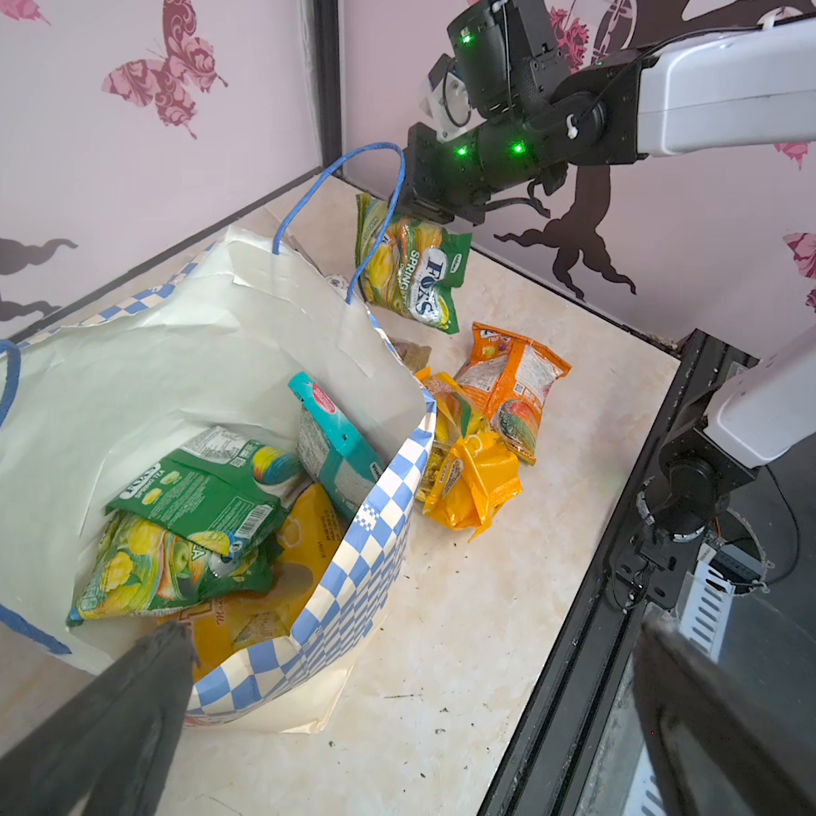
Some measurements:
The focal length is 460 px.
If the robot was trying to centre the green packet at (x=220, y=488), did its aim overshoot to the left?

no

If the green packet at (x=220, y=488) must end up exactly halfway across the photo, which way does it travel, left or right?

right

